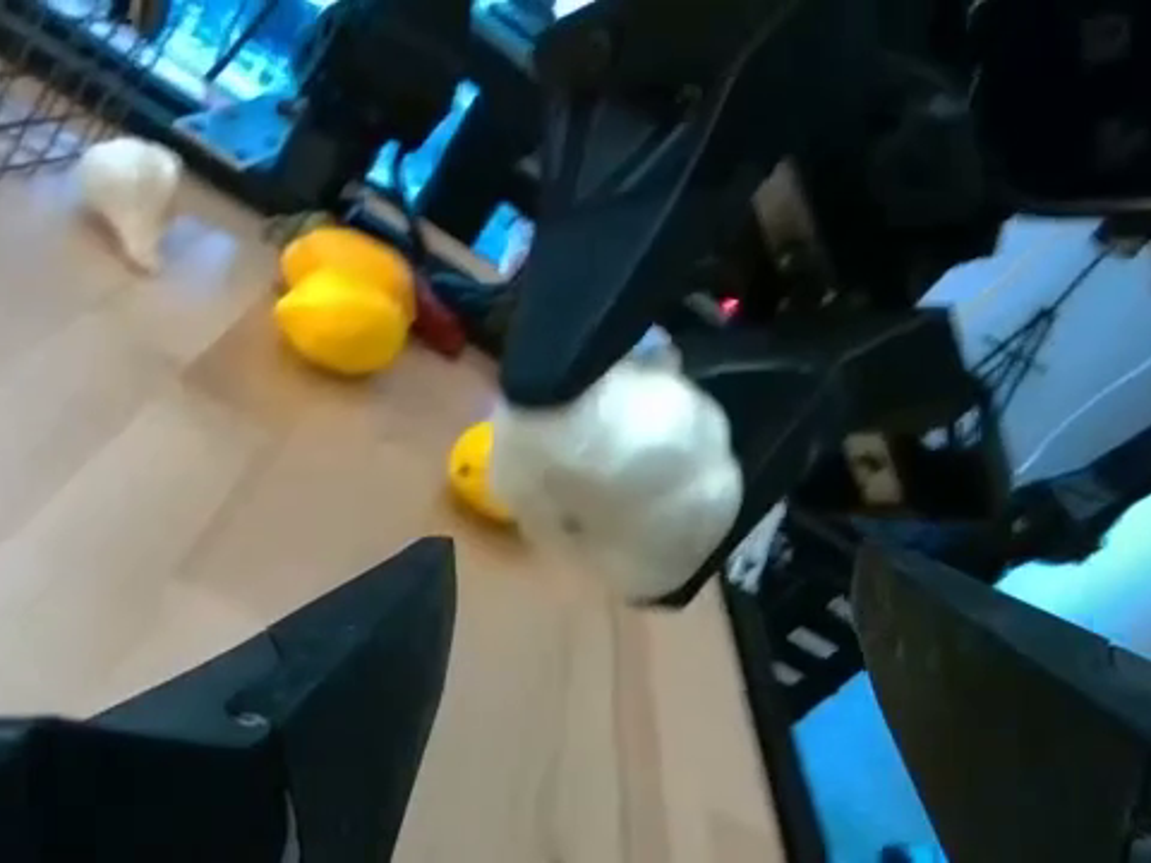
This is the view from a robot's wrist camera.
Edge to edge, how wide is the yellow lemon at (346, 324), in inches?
It measures about 1.8 in.
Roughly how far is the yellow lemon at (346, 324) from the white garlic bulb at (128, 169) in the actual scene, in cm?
Close to 12.9 cm.
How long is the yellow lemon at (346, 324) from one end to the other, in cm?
6.5 cm.
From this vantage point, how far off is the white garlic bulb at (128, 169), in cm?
37.8 cm, roughly.
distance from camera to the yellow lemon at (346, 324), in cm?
It's roughly 39.4 cm from the lens.
